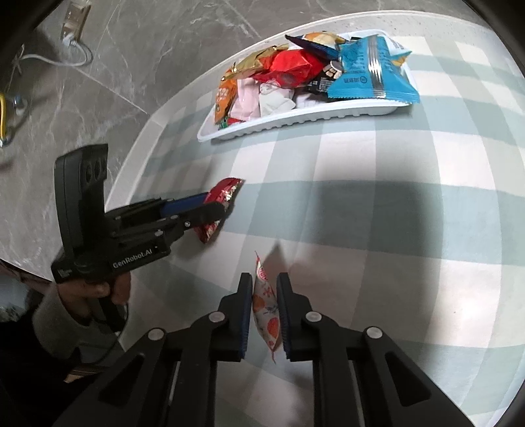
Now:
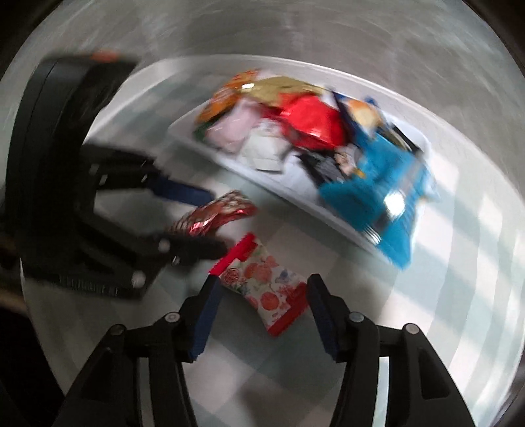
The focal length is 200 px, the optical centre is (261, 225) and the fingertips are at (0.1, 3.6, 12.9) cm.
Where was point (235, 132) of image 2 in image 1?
[248, 105]
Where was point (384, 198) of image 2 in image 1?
[366, 67]
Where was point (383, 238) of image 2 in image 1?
[386, 90]
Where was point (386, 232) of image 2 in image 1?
[384, 84]
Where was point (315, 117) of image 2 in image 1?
[292, 58]
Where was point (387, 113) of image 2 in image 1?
[342, 33]
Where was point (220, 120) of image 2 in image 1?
[232, 107]
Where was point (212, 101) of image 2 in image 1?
[217, 102]
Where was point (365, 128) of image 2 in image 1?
[328, 45]
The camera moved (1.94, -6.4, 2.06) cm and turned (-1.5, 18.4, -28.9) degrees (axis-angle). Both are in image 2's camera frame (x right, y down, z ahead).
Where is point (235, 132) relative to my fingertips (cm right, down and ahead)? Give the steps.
Same point in image 1: (248, 105)
Lens distortion: too large to triangulate
Estimated depth ≈ 18.6 cm
Right of the camera ≈ -2.7 cm
Down from the camera ≈ -9.4 cm
From the fingertips = (right, down, depth) − fingertips = (-2.7, -9.4, 18.6) − (0.1, 3.6, 12.9) = (-2.8, -13.0, 5.7) cm
Between the fingers? no
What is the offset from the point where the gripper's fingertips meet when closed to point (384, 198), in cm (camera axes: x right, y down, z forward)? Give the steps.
Same point in image 1: (366, 67)
Lens distortion: too large to triangulate
Estimated depth ≈ 11.2 cm
Right of the camera ≈ 8.0 cm
Down from the camera ≈ -1.7 cm
From the fingertips = (right, down, depth) − fingertips = (8.0, -1.7, 11.2) − (0.1, 3.6, 12.9) = (7.9, -5.3, -1.7) cm
Between the fingers? no
